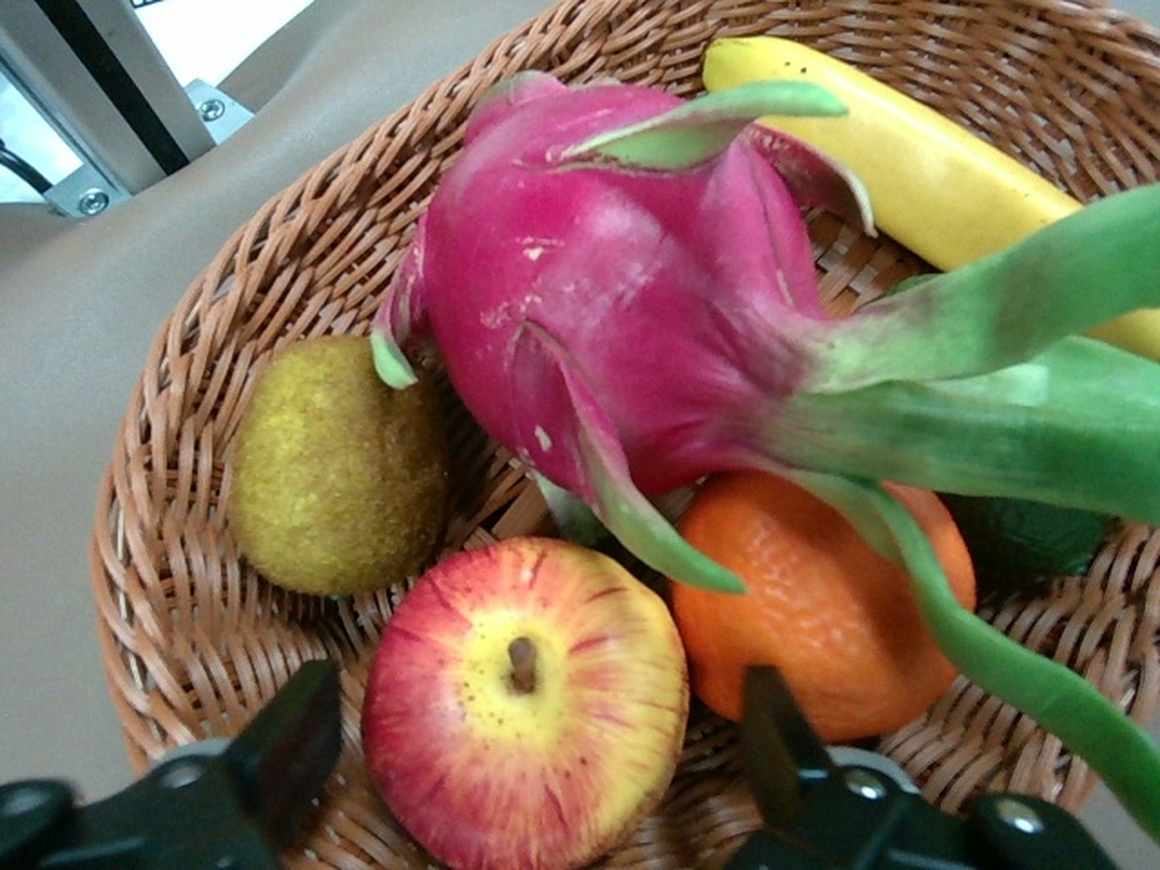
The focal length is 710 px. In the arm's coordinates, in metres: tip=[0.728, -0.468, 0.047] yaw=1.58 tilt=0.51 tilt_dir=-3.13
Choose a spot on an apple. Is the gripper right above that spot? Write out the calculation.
Apple: pixel (524, 696)
Spot straight below the gripper: (541, 708)
Gap right in the image ≈ -0.002 m
Gap up in the image ≈ 0.001 m
Image right, in the arm's axes = (cos(yaw), sin(yaw)) = (cos(1.58), sin(1.58)) = (-0.009, 1.000)
Image up, in the arm's axes = (-sin(yaw), cos(yaw)) = (-1.000, -0.009)
Move = gap right × image right + gap up × image up = -0.002 × (-0.009, 1.000) + 0.001 × (-1.000, -0.009) = (-0.001, -0.002) m
Goal = tip + move = (0.728, -0.468) + (-0.001, -0.002) = (0.727, -0.470) m
Length of the move = √((-0.001)² + (-0.002)²) = 0.002 m
Lined up (within 0.02 m)? 0.002 < 0.02, so yes
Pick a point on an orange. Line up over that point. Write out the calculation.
Orange: pixel (816, 599)
Spot straight below the gripper: (541, 708)
Gap right in the image ≈ 0.058 m
Gap up in the image ≈ 0.018 m
Image right, in the arm's axes = (cos(yaw), sin(yaw)) = (cos(1.58), sin(1.58)) = (-0.009, 1.000)
Image up, in the arm's axes = (-sin(yaw), cos(yaw)) = (-1.000, -0.009)
Move = gap right × image right + gap up × image up = 0.058 × (-0.009, 1.000) + 0.018 × (-1.000, -0.009) = (-0.019, 0.058) m
Goal = tip + move = (0.728, -0.468) + (-0.019, 0.058) = (0.709, -0.410) m
Length of the move = √((-0.019)² + 0.058²) = 0.061 m
Already lined up (within 0.02 m)? 0.061 ≥ 0.02, so no
